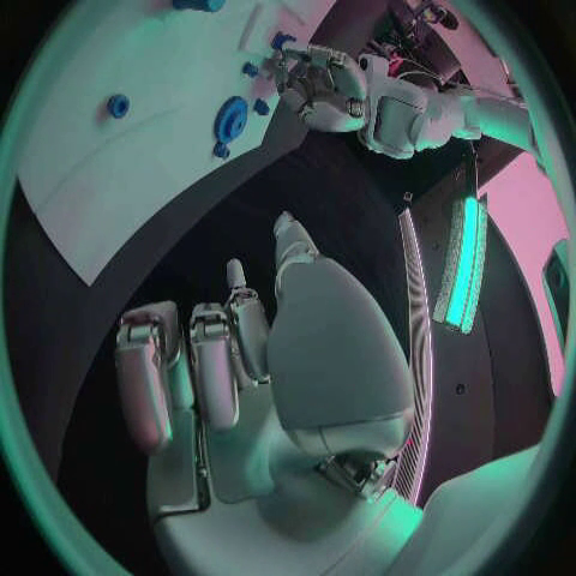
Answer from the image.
The camera sees the point at [180, 220] at a depth of 10 inches.
The point at [162, 221] has a depth from the camera of 8 inches.
The distance separating the point at [243, 148] and the point at [180, 220] is roughly 7 inches.
Between the point at [221, 132] and the point at [243, 148], the nearer to the camera turns out to be the point at [221, 132].
